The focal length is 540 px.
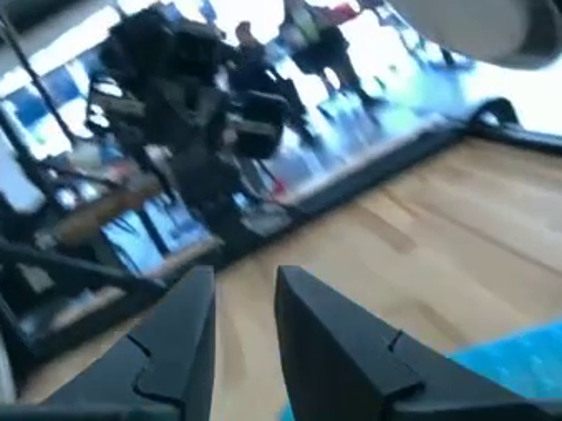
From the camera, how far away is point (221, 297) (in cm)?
70.5

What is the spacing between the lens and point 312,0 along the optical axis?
4038mm

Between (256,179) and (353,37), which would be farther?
(353,37)

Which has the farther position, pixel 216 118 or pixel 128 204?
pixel 128 204

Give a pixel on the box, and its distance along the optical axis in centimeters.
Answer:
(539,363), 30.5 centimeters

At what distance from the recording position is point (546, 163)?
64.6 cm

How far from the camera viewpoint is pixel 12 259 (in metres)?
0.74

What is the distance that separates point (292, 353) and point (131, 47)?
47.1 cm

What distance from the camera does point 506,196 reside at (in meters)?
0.62

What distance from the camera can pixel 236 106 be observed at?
497mm

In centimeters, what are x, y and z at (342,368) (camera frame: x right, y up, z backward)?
(0.8, -2.1, -7.5)

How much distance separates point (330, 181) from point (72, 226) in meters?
1.24

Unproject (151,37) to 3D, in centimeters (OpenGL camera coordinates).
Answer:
(-12.4, 16.6, -50.5)

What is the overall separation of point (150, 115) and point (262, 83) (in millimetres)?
121

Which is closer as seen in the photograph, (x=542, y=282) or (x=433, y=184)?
(x=542, y=282)

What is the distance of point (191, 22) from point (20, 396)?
21.82 inches

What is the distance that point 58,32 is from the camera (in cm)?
372.2

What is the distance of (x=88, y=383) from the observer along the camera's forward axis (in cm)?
5.9
